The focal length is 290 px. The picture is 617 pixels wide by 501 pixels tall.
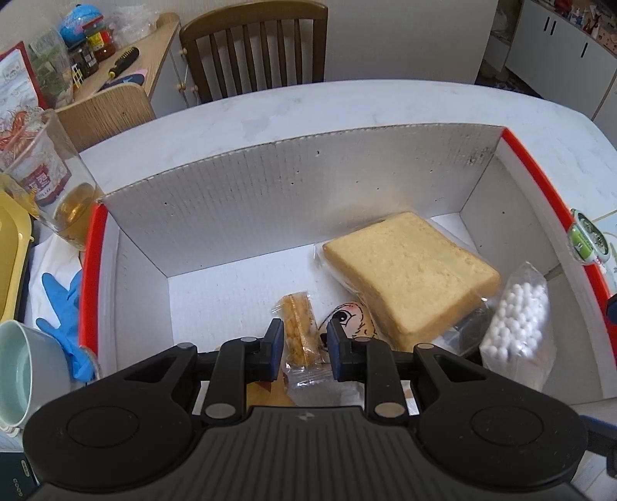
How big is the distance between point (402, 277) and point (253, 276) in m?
0.116

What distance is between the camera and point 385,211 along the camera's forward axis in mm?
221

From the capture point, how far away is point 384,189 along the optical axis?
7.76 inches

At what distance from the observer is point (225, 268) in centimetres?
22.9

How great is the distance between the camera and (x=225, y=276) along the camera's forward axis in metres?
0.226

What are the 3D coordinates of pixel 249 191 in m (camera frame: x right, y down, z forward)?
(-0.034, -0.040, 0.169)

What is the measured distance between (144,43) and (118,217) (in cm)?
69.8

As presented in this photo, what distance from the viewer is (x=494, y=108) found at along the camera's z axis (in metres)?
0.350

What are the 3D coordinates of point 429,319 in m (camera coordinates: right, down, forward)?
(0.065, 0.033, 0.140)

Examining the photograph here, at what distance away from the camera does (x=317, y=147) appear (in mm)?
154

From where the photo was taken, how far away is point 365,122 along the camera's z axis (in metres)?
0.316

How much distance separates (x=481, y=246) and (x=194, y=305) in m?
0.251

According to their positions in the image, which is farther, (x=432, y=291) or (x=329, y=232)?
(x=329, y=232)

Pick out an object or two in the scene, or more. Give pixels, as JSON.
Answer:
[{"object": "clear-wrapped orange snack bar", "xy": [299, 328]}, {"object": "mug", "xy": [23, 378]}, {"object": "blue glove", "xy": [62, 305]}, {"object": "glass", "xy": [50, 185]}]

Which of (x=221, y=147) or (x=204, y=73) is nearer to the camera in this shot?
(x=221, y=147)

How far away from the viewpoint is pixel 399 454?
0.045 metres

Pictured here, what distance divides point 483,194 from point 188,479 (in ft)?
0.844

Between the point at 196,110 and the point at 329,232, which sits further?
the point at 196,110
